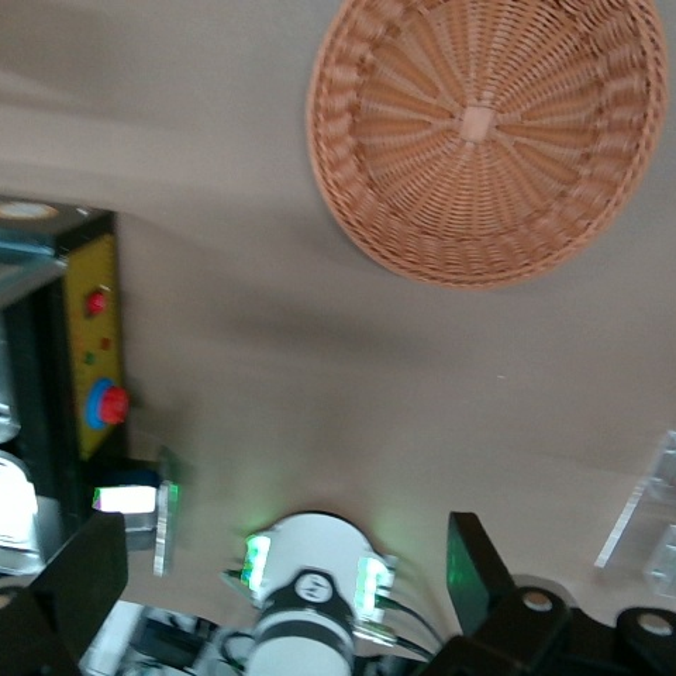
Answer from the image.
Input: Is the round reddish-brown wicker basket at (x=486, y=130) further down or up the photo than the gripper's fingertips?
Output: up
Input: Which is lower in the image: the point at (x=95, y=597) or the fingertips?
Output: the point at (x=95, y=597)
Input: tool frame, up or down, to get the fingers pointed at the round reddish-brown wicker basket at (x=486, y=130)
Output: up
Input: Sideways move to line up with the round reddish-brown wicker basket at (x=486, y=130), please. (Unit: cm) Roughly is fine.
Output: right 16 cm
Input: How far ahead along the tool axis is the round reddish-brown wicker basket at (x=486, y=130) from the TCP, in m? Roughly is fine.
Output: approximately 0.37 m
